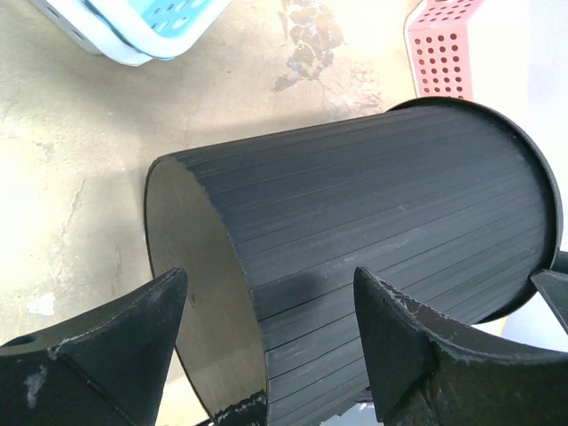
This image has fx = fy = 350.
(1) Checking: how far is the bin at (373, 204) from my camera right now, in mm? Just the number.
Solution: 187
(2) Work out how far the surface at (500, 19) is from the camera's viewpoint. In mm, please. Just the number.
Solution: 462
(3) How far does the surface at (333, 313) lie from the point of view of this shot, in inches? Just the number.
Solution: 6.5
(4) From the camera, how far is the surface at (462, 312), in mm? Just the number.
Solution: 222
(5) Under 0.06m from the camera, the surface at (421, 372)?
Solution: No
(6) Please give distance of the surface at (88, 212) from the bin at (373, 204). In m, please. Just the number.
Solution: 0.203
